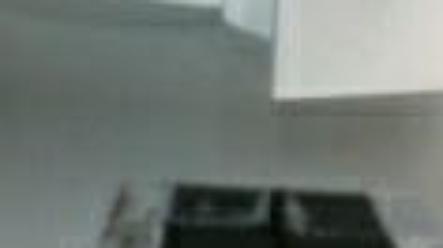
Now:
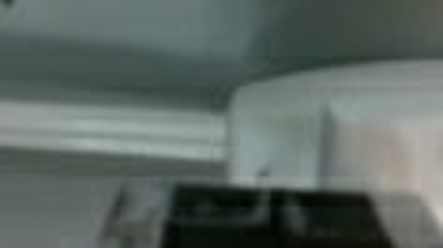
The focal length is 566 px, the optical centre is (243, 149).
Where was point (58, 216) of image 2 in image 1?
[111, 61]
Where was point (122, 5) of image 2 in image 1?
out of view
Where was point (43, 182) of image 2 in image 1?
[102, 36]
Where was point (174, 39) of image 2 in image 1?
out of view
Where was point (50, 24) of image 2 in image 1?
out of view
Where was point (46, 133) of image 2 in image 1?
out of view
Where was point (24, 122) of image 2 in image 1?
out of view
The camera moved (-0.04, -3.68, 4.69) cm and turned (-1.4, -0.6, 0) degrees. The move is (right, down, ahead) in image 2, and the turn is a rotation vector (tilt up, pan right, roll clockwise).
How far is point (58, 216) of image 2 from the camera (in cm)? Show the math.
In image 1: (111, 61)
Lens distortion: small
With the camera's turn undone = (111, 61) rotated by (1.4, 0.6, 0) degrees = (117, 47)
Shift in y = 47 − 216 = -169 px
Pixels from centre = 47 − 149 = -102 px
Depth = (focal length × move down − pixels from centre × move ahead) ÷ shift = (566 × (-3.68) − (-102) × 4.69) ÷ (-169) = (-2082.88 − (-478.38)) ÷ (-169) = -1604.5 ÷ (-169) = 9.5 cm
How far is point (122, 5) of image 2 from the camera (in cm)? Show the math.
In image 1: out of view, so can't triangulate
Estimated depth ≈ 7.9 cm
